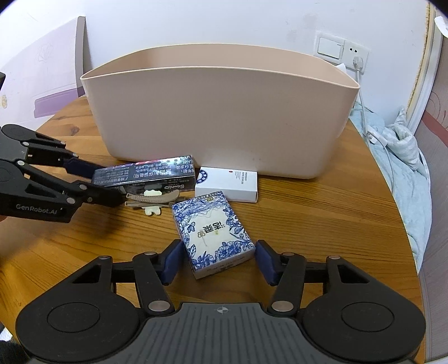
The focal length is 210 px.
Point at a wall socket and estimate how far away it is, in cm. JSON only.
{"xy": [356, 53], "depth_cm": 41.5}
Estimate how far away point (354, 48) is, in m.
0.406
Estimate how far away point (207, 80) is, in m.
0.142
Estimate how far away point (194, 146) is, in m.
0.198
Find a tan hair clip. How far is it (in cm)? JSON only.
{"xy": [153, 198], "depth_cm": 19.0}
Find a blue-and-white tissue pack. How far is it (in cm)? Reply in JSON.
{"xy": [213, 230], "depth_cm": 14.1}
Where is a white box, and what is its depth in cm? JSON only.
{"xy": [230, 182], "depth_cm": 20.1}
